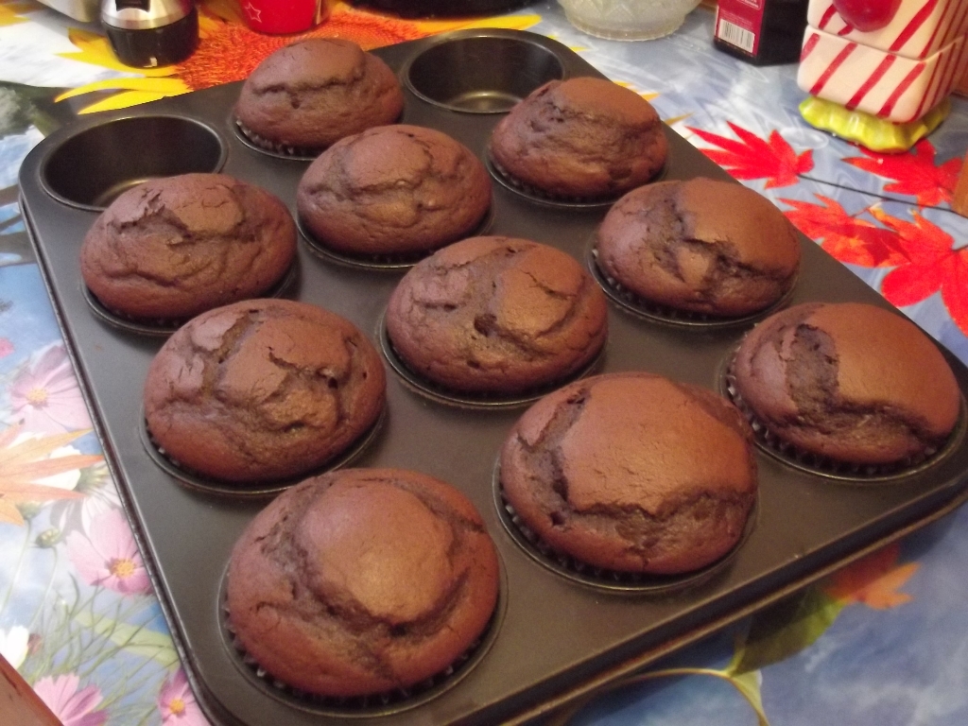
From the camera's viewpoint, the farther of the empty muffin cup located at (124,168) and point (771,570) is the empty muffin cup located at (124,168).
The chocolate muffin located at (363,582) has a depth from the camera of 333 millimetres.
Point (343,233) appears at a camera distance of 444 millimetres.
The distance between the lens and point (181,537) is 367 millimetres.
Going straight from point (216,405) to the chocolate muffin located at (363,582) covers 80 millimetres.
